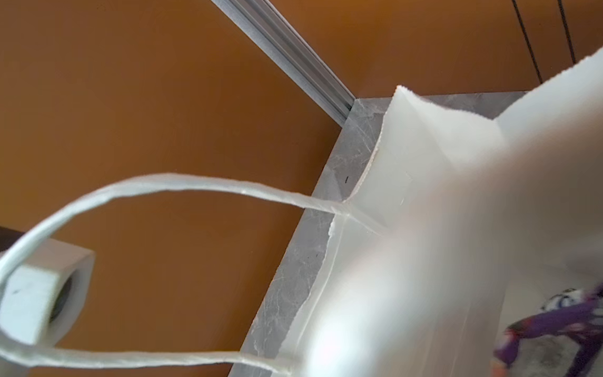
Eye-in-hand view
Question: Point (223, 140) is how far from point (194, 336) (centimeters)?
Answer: about 28.9 centimeters

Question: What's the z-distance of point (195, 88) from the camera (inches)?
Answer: about 20.7 inches

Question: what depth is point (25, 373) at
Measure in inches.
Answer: about 6.1 inches

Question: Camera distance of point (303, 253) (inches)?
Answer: about 23.0 inches

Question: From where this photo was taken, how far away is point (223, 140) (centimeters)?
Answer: about 55.9 centimeters

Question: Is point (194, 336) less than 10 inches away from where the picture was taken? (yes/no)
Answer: no

